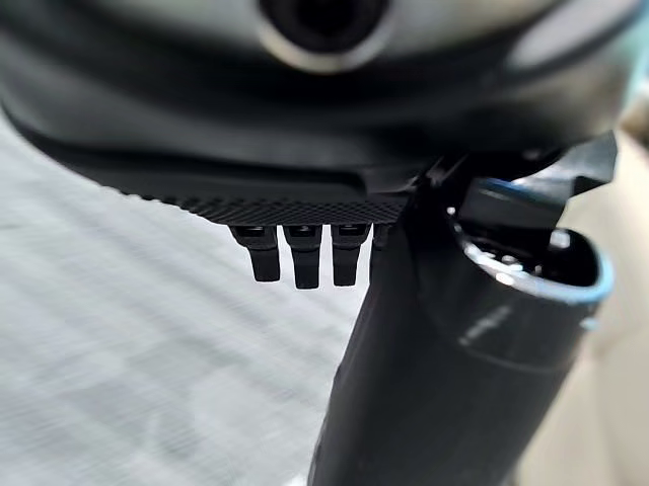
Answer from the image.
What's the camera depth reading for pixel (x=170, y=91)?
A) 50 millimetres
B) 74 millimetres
A
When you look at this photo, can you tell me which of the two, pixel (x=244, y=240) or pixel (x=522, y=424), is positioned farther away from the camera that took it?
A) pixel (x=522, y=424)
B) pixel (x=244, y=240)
B
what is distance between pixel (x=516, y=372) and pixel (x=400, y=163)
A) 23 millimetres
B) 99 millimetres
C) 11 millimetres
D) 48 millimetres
D
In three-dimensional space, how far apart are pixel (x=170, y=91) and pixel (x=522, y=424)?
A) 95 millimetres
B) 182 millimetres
A
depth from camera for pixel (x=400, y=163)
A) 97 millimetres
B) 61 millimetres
B
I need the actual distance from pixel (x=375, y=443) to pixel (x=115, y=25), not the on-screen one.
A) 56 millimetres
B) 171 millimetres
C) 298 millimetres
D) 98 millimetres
D
